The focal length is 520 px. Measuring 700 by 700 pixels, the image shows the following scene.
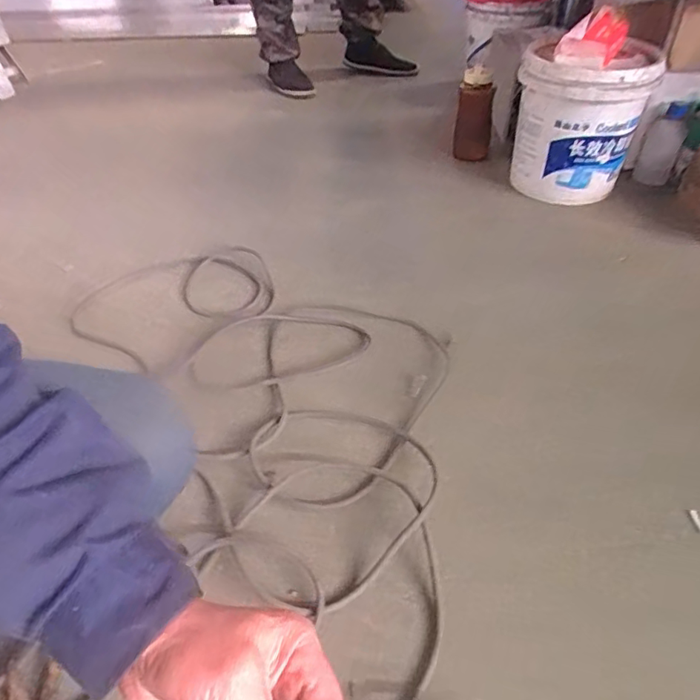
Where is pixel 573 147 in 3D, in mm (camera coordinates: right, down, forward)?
(491, -444, 1131)

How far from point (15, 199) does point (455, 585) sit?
5.870 feet

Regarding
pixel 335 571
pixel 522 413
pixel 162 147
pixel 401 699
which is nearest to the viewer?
pixel 401 699

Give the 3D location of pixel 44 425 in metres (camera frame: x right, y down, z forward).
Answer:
(-0.177, 0.043, 0.298)

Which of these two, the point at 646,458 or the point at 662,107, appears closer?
the point at 646,458

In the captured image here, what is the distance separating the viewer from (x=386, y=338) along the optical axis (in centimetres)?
84.3

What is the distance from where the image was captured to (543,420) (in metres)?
0.726

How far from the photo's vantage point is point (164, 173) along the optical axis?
5.141ft

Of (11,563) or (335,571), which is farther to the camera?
(335,571)

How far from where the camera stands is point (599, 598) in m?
0.552

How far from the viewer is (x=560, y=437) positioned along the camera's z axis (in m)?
0.695

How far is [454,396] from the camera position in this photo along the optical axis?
0.751 m

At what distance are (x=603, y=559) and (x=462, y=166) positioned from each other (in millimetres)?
1045

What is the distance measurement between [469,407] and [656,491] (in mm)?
249

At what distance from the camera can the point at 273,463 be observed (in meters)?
0.661

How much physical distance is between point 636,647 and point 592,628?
0.044 metres

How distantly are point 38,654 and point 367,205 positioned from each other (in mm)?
1048

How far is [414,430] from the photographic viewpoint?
68.4 centimetres

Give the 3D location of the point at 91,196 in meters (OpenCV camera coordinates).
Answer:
(-0.811, -0.481, 1.617)

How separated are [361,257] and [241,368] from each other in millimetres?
550

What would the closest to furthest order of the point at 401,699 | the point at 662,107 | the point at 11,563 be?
1. the point at 11,563
2. the point at 401,699
3. the point at 662,107

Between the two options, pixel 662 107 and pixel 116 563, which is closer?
pixel 116 563

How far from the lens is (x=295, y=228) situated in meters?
1.325
